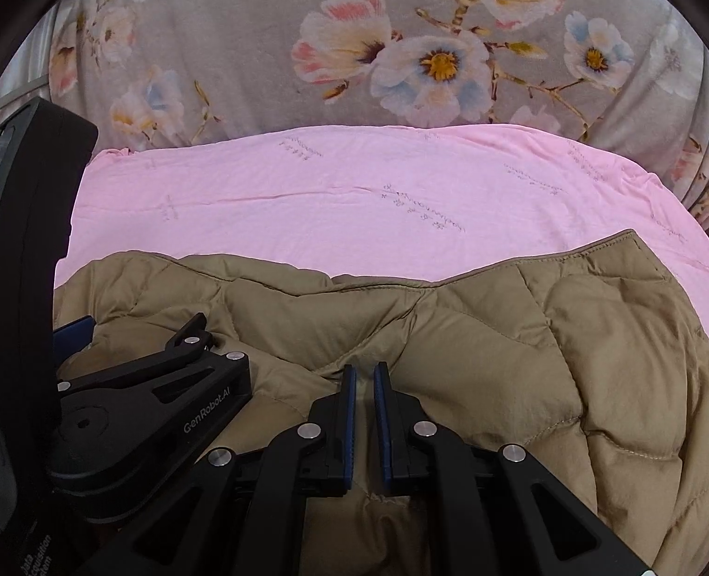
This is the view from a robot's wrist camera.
In this image, which is closer: the point at (x=387, y=346) or the point at (x=333, y=236)?
The point at (x=387, y=346)
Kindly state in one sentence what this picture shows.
The picture shows a black two-jawed gripper positioned at a khaki padded garment on a pink cloth, with a floral fabric in the background.
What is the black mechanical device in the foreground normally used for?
Grasping and holding objects.
Can you tell how far the sheet at (x=361, y=224) is from the camera in centimeters?
26.9 centimetres
Pick the farther one: the jacket at (x=524, y=326) or the point at (x=500, y=457).
The jacket at (x=524, y=326)
Can you estimate how far the jacket at (x=524, y=326) is from the point at (x=302, y=364) in centimeters?
10.5 centimetres
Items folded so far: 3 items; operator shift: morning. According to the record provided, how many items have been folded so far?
Three items have been folded so far.
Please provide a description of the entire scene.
A quilted, khaki-coloured padded garment lies in front of a black gripper with two narrow jaws. Beneath and behind the garment is a pink cloth with faint lines of small printed marks. Farther back hangs or lies a greyish fabric decorated with large flowers.
